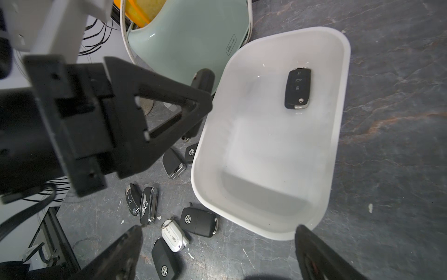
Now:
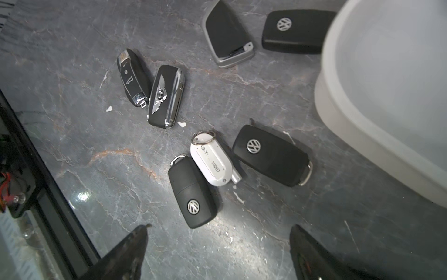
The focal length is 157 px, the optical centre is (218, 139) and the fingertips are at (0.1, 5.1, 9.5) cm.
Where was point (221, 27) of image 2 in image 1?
[169, 158]
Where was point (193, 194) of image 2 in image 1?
[163, 261]
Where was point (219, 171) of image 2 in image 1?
[176, 241]
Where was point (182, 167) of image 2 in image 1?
[157, 245]
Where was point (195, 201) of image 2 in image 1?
[165, 266]
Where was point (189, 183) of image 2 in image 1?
[161, 255]
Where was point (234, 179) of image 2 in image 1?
[184, 243]
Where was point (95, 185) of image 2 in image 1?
out of view
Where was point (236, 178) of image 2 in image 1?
[185, 242]
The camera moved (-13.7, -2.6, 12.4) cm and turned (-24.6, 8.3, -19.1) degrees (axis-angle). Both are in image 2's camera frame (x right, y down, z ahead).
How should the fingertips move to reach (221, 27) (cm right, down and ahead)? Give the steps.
Match in image 1: (169, 158)
Lens distortion: small
With the camera's turn undone = (169, 158) rotated by (24.6, -8.3, 19.1) degrees = (147, 65)
Shift in x = 147 - 221 = -74 px
Pixels from centre = 147 - 218 = -71 px
Depth = (focal length × move right - pixels from centre × move ahead) / shift = (157 × (-13.7) - (-71) × 12.4) / (-74) = (-2150.9 - (-880.4)) / (-74) = -1270.5 / (-74) = 17.2 cm
Right of the camera ≈ 0.3 cm
Down from the camera ≈ -11.4 cm
From the fingertips = (right, down, depth) - fingertips = (0.3, -11.4, 17.2) - (0.1, 5.1, 9.5) = (0.2, -16.5, 7.7) cm
Between the fingers? no
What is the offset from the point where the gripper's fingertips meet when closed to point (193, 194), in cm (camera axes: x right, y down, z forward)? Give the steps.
Match in image 1: (163, 261)
Lens distortion: small
With the camera's turn undone = (163, 261) rotated by (24.6, -8.3, 19.1) degrees = (125, 158)
Shift in x = 125 - 193 = -68 px
Pixels from centre = 125 - 218 = -93 px
Depth = (focal length × move right - pixels from centre × move ahead) / shift = (157 × (-13.7) - (-93) × 12.4) / (-68) = (-2150.9 - (-1153.2)) / (-68) = -997.7 / (-68) = 14.7 cm
Right of the camera ≈ -2.3 cm
Down from the camera ≈ 4.8 cm
From the fingertips = (right, down, depth) - fingertips = (-2.3, 4.8, 14.7) - (0.1, 5.1, 9.5) = (-2.4, -0.3, 5.2) cm
Between the fingers? no
